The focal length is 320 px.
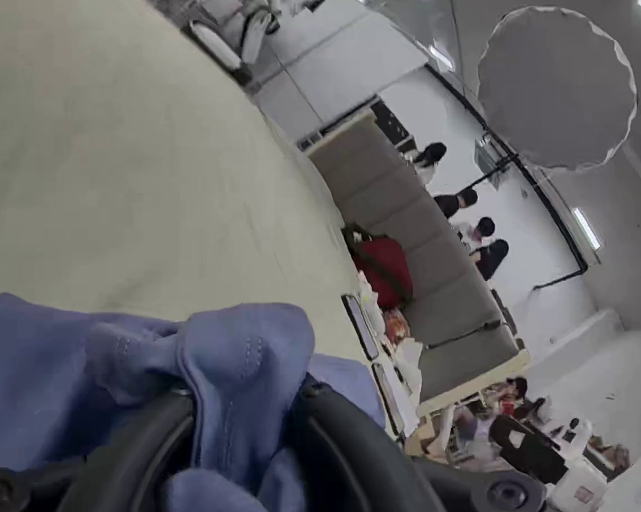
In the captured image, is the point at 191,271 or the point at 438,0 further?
the point at 438,0

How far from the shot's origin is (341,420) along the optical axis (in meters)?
0.08

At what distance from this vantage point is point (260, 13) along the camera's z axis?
197.8 centimetres

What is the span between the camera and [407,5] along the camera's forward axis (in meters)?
7.18

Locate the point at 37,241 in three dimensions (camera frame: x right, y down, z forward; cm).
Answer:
(-16.2, -0.5, 13.6)

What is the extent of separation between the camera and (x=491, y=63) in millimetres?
1313

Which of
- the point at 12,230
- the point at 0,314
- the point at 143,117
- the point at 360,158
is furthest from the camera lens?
the point at 360,158

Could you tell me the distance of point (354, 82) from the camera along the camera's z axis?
278.5 centimetres

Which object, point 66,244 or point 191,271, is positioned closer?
point 66,244

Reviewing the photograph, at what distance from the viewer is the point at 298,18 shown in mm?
3259

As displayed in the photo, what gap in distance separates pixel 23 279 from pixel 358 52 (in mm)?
3431

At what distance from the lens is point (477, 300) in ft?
3.22

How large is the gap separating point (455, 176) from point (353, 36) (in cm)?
464.2

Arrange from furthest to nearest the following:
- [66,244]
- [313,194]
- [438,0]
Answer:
[438,0]
[313,194]
[66,244]

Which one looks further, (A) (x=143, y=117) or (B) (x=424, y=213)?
(B) (x=424, y=213)

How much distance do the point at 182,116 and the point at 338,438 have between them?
1.578 feet

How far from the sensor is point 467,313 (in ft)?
3.23

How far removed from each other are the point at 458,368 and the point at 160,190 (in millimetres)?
1004

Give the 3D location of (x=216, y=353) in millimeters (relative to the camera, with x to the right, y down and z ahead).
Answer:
(-30, 30, 91)

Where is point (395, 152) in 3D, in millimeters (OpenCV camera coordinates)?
(315, -412, 1251)

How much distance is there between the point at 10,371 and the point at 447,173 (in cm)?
749.6

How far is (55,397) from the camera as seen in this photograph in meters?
0.08

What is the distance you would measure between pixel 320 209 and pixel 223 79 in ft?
1.64
